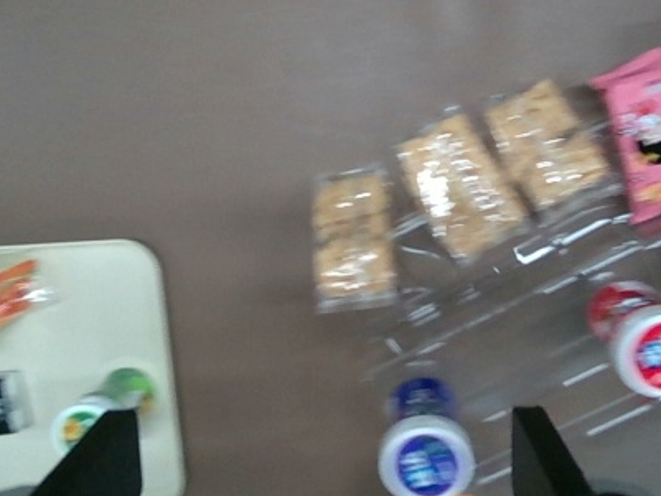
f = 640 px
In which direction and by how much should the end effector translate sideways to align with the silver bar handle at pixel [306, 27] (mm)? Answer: Not in frame.
